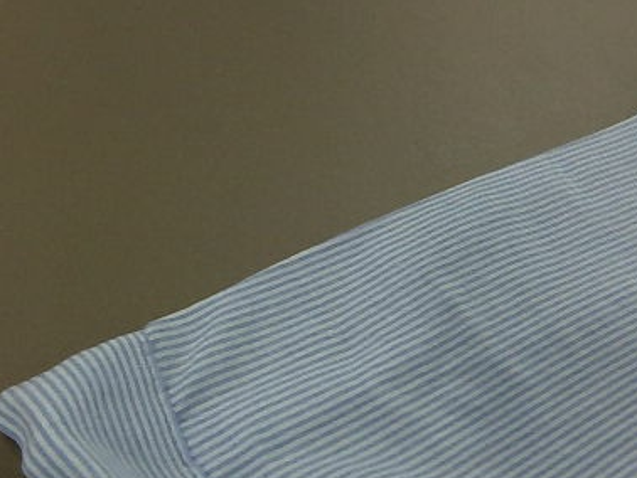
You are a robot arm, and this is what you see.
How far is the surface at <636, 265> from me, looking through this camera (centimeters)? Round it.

It's about 27 centimeters away.

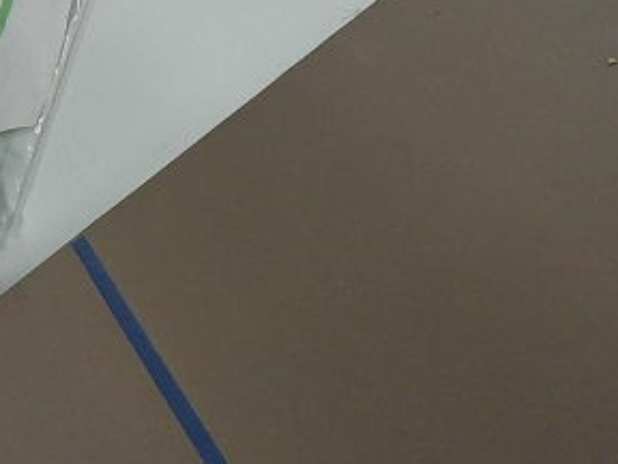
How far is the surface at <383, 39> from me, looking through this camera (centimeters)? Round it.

It's about 63 centimeters away.

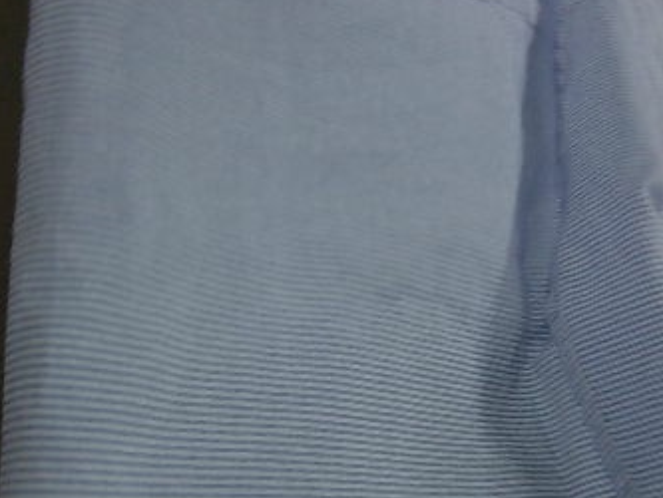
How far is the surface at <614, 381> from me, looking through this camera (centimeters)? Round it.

It's about 36 centimeters away.

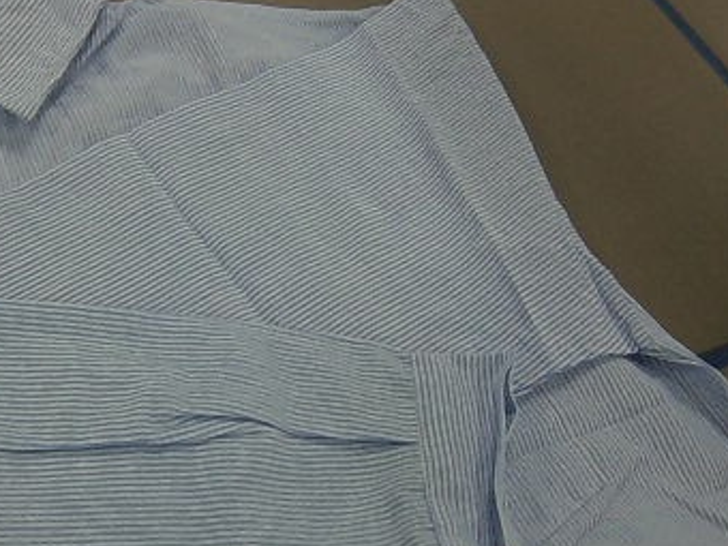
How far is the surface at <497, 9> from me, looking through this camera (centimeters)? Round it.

It's about 58 centimeters away.

